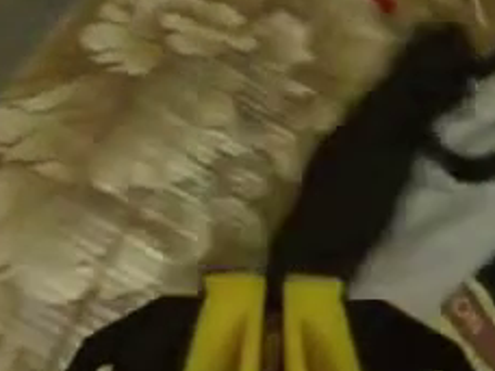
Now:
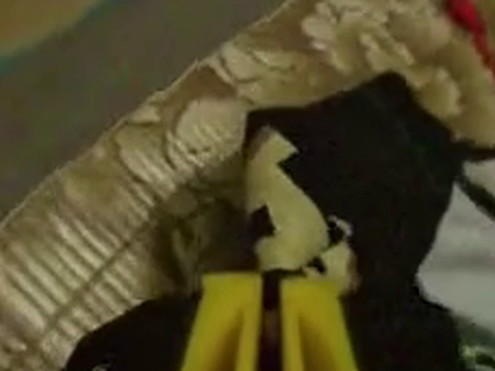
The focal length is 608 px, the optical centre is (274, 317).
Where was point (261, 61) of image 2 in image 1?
[28, 110]
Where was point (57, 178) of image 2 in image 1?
out of view
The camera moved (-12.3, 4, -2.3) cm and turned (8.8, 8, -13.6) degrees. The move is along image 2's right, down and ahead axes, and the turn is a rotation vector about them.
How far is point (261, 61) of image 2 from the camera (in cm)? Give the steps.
Same point in image 1: (28, 110)
Lens distortion: too large to triangulate
Estimated depth ≈ 28.9 cm
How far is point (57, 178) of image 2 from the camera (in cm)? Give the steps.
Same point in image 1: out of view, so can't triangulate
Estimated depth ≈ 20.9 cm
